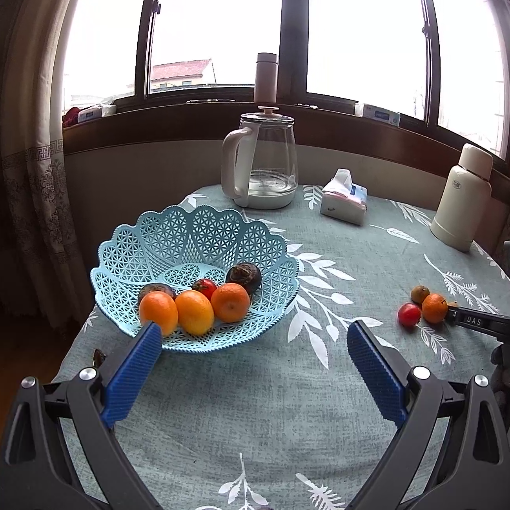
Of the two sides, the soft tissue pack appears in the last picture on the right.
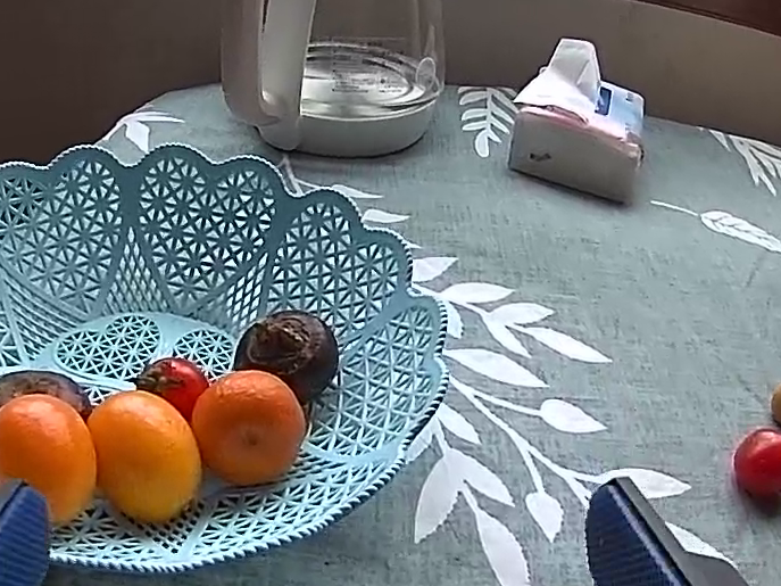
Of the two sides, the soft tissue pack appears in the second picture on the right.
